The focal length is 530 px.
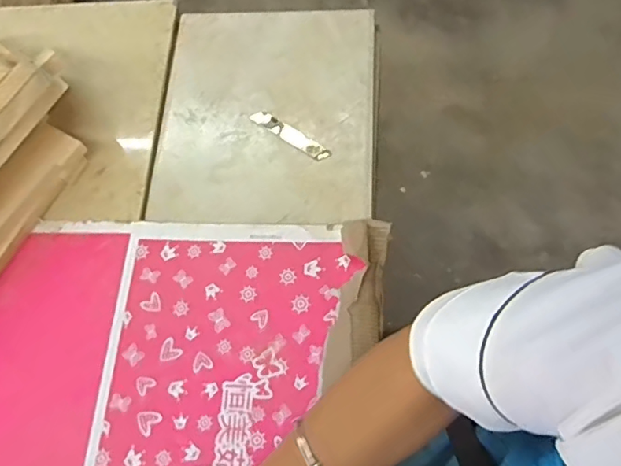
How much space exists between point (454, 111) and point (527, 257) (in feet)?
1.37

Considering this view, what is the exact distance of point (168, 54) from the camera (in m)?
0.65

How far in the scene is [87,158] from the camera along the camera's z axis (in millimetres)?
608

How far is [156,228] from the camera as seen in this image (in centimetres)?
57.0

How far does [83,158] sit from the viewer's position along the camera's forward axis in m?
0.60

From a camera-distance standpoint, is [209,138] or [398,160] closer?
[209,138]

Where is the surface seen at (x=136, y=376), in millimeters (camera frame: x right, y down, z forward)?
(-166, 138, 517)

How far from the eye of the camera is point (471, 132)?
1.31m

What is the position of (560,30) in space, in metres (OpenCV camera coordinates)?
(0.697, -0.564, 1.426)

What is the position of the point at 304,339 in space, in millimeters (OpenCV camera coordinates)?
(-6, 103, 512)

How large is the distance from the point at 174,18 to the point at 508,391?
598mm

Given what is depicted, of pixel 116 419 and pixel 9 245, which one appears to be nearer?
pixel 116 419

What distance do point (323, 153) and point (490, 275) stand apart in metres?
0.77

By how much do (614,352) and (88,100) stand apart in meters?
0.61

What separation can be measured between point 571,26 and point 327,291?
4.309 ft

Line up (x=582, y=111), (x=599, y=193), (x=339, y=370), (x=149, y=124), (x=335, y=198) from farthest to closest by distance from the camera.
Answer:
1. (x=582, y=111)
2. (x=599, y=193)
3. (x=149, y=124)
4. (x=335, y=198)
5. (x=339, y=370)

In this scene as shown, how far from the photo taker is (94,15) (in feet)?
2.25

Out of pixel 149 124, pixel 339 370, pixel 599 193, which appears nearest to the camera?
pixel 339 370

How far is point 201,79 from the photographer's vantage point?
63.8 centimetres

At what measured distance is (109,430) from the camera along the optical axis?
0.50 metres

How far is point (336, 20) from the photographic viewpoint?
0.64m

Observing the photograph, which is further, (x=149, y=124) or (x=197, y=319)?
(x=149, y=124)

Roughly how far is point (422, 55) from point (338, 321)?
118.9 centimetres
